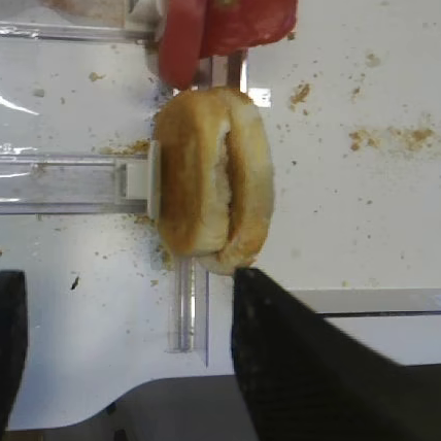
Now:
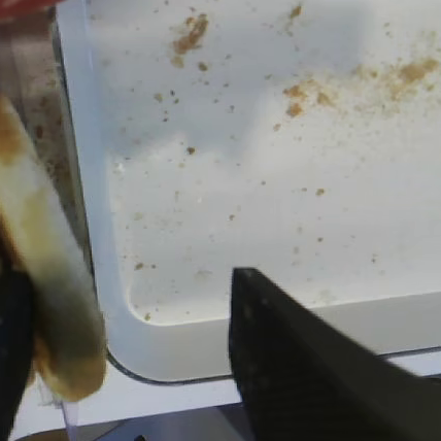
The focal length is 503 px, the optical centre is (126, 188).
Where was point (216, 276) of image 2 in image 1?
[303, 254]
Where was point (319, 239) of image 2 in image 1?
[369, 236]
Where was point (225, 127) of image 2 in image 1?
[315, 151]
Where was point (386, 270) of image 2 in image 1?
[411, 266]
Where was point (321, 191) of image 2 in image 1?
[370, 201]
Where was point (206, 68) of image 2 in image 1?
[307, 114]
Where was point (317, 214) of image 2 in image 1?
[368, 218]
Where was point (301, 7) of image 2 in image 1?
[359, 89]
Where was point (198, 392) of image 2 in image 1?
hidden
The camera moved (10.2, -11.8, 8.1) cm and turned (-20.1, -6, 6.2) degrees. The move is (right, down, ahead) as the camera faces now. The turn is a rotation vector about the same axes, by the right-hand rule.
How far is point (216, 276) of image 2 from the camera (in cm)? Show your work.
In image 1: (303, 254)
Lens distortion: small
Without the rotation = (303, 254) rotated by (20.1, 6, -6.2) degrees = (367, 50)
Disparity in y = 50 − 276 = -226 px
Pixels from centre = 50 − 188 = -138 px
Depth = (focal length × move down − pixels from centre × move ahead) ÷ disparity = (503 × (-11.8) − (-138) × 8.1) ÷ (-226) = (-5935.4 − (-1117.8)) ÷ (-226) = -4817.6 ÷ (-226) = 21.3 cm
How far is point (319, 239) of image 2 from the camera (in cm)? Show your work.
In image 1: (369, 236)
Lens distortion: small
Without the rotation = (369, 236) rotated by (20.1, 6, -6.2) degrees = (444, 21)
Disparity in y = 21 − 239 = -218 px
Pixels from centre = 21 − 188 = -167 px
Depth = (focal length × move down − pixels from centre × move ahead) ÷ disparity = (503 × (-11.8) − (-167) × 8.1) ÷ (-218) = (-5935.4 − (-1352.7)) ÷ (-218) = -4582.7 ÷ (-218) = 21.0 cm
